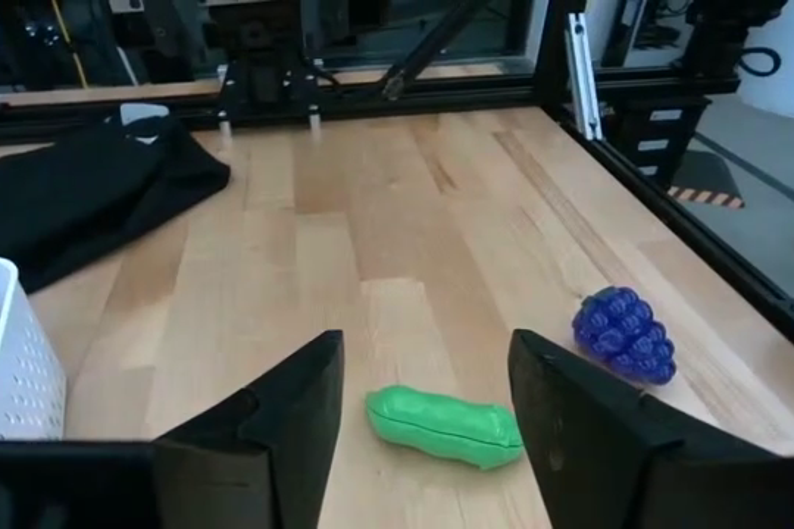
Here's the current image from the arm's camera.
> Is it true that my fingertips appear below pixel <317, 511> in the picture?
no
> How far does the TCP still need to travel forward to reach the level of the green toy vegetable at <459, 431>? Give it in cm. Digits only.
10.4
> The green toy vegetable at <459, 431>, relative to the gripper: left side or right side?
right
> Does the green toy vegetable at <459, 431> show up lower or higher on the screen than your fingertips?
lower
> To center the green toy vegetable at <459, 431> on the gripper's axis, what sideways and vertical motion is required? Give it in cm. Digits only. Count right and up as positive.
[2.8, -10.5]
